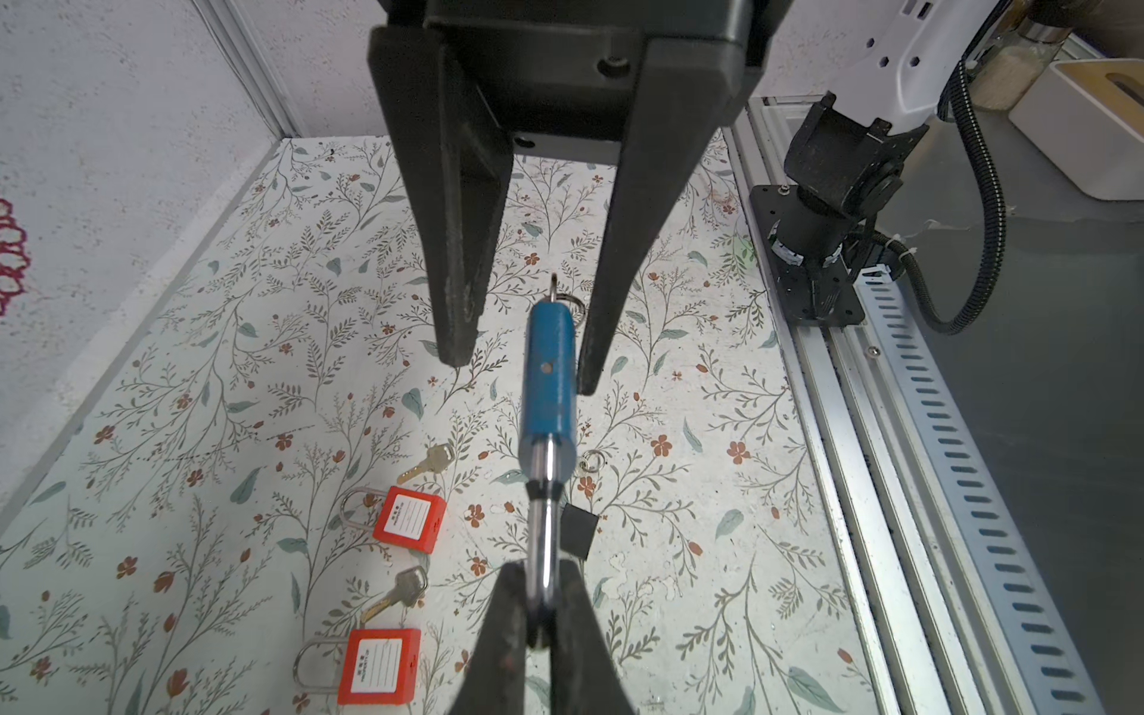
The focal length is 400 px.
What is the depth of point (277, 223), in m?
0.558
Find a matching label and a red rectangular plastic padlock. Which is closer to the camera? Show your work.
Matching label: pixel (376, 663), depth ≈ 26.8 cm
Red rectangular plastic padlock: pixel (410, 519), depth ≈ 31.6 cm
Depths: 26.8 < 31.6
Closer: matching label
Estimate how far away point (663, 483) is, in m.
0.333
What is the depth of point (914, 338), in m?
0.383
